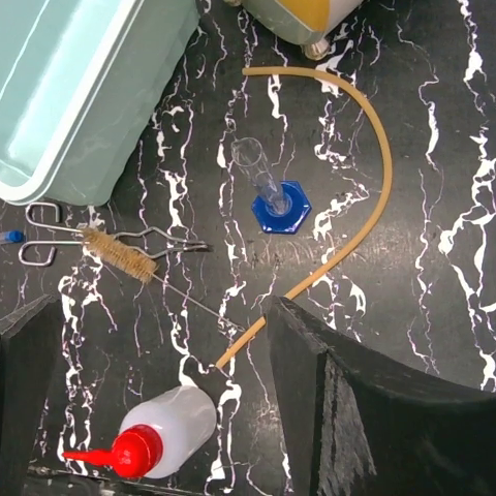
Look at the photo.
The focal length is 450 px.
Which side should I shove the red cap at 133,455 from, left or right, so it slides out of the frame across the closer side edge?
Right
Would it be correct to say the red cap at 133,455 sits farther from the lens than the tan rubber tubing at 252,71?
No
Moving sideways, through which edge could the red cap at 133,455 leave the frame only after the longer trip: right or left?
Right
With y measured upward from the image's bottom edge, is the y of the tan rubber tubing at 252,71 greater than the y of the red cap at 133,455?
Yes
